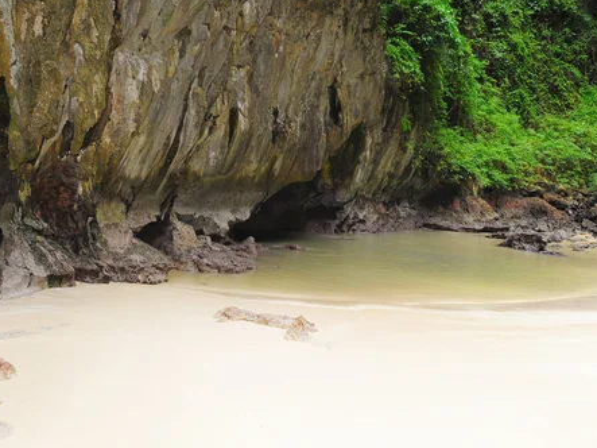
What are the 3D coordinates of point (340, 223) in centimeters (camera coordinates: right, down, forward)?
(113, -2, 1796)

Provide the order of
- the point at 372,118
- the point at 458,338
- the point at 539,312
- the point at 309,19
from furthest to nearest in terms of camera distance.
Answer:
the point at 372,118
the point at 309,19
the point at 539,312
the point at 458,338

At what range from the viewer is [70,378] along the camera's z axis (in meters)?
4.09

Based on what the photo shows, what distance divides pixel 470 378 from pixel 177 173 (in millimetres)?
7014

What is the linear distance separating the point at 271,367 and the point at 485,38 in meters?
22.1

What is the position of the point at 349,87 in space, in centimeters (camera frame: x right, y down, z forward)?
(115, -307, 1495)

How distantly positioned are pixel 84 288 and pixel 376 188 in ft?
39.1

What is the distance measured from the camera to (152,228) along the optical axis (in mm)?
10699

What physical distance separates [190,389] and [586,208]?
1923 cm

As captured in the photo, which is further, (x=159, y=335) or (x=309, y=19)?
(x=309, y=19)

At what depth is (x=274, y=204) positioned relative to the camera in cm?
1712

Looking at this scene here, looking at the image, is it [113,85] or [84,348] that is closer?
[84,348]

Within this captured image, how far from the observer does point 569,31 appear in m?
26.5

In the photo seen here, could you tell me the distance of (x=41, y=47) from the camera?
6896 mm

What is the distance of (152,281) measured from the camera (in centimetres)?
847

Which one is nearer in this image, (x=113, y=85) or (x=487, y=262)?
(x=113, y=85)

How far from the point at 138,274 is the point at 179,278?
0.86 m

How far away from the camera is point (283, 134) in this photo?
13113mm

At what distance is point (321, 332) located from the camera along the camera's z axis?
591 cm

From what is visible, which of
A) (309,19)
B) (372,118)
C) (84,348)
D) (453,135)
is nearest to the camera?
(84,348)

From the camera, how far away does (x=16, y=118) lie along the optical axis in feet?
22.2

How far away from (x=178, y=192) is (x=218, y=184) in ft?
3.67

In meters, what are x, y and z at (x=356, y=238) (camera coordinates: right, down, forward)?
(1.45, 0.36, 16.71)
